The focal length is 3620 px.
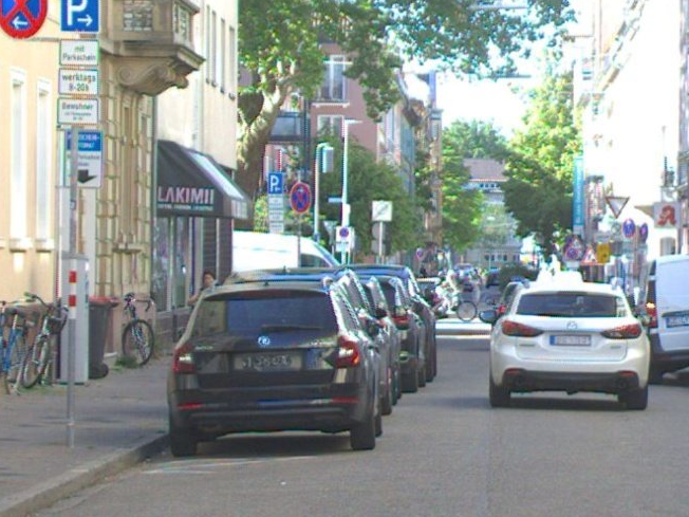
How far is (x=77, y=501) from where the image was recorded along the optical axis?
78.5 feet

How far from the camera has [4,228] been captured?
40.4 meters

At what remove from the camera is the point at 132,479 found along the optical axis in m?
26.5

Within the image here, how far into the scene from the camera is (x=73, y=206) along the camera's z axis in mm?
47308

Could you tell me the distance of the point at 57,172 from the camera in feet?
148

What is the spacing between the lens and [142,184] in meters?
53.3

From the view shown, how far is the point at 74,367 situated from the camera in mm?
43601

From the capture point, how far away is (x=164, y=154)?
56.1 m

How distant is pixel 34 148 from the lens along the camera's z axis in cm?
4302
